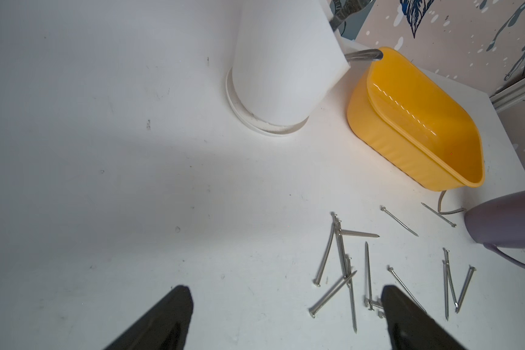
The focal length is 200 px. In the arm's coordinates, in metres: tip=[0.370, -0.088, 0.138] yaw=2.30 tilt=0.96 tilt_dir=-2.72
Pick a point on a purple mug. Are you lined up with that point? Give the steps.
Purple mug: pixel (523, 219)
Where the gripper would land if lowered straight down: (239, 285)
Offset right in the image ≈ 0.390 m
Offset up in the image ≈ 0.076 m
Image right, in the arm's axes = (cos(yaw), sin(yaw)) = (cos(2.30), sin(2.30)) = (-0.666, 0.746)
Image up, in the arm's axes = (-sin(yaw), cos(yaw)) = (-0.746, -0.666)
Move = offset right · image right + offset up · image up = 0.390 · (-0.666, 0.746) + 0.076 · (-0.746, -0.666) = (-0.316, 0.240) m
Goal = tip + move = (0.370, -0.088) + (-0.316, 0.240) = (0.054, 0.152) m
Distance to move = √((-0.316)² + 0.240²) = 0.397 m
Lined up (within 0.02 m)? 0.397 ≥ 0.02, so no
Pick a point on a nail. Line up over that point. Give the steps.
Nail: pixel (383, 208)
Where the gripper would land if lowered straight down: (239, 285)
Offset right in the image ≈ 0.203 m
Offset up in the image ≈ 0.094 m
Image right, in the arm's axes = (cos(yaw), sin(yaw)) = (cos(2.30), sin(2.30)) = (-0.666, 0.746)
Image up, in the arm's axes = (-sin(yaw), cos(yaw)) = (-0.746, -0.666)
Move = offset right · image right + offset up · image up = 0.203 · (-0.666, 0.746) + 0.094 · (-0.746, -0.666) = (-0.205, 0.089) m
Goal = tip + move = (0.370, -0.088) + (-0.205, 0.089) = (0.165, 0.001) m
Distance to move = √((-0.205)² + 0.089²) = 0.223 m
Already lined up (within 0.02 m)? 0.223 ≥ 0.02, so no
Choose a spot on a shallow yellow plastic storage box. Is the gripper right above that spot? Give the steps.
Shallow yellow plastic storage box: pixel (406, 118)
Where the gripper would land if lowered straight down: (239, 285)
Offset right in the image ≈ 0.302 m
Offset up in the image ≈ 0.277 m
Image right, in the arm's axes = (cos(yaw), sin(yaw)) = (cos(2.30), sin(2.30)) = (-0.666, 0.746)
Image up, in the arm's axes = (-sin(yaw), cos(yaw)) = (-0.746, -0.666)
Move = offset right · image right + offset up · image up = 0.302 · (-0.666, 0.746) + 0.277 · (-0.746, -0.666) = (-0.408, 0.041) m
Goal = tip + move = (0.370, -0.088) + (-0.408, 0.041) = (-0.038, -0.047) m
Distance to move = √((-0.408)² + 0.041²) = 0.410 m
Lined up (within 0.02 m)? 0.410 ≥ 0.02, so no
